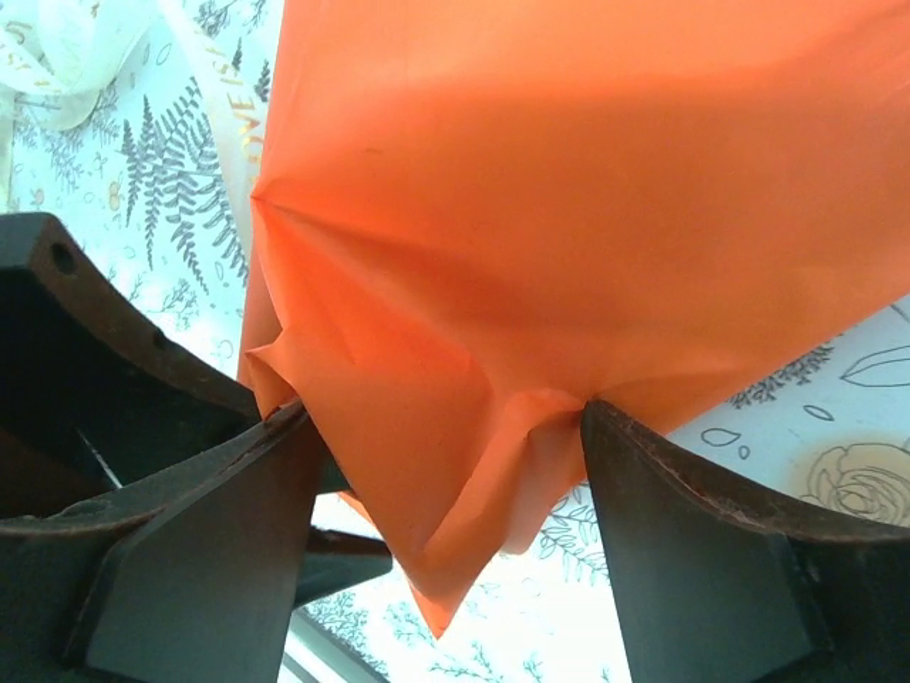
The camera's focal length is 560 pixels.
Which side edge of the image, left or right, would the cream ribbon seen at column 64, row 49 reach first if pushed sideways along the shortest route out? left
Suppose someone pokes the cream ribbon seen at column 64, row 49 so it slides left in the picture; does it go toward the centre or away from the centre of the frame? away from the centre
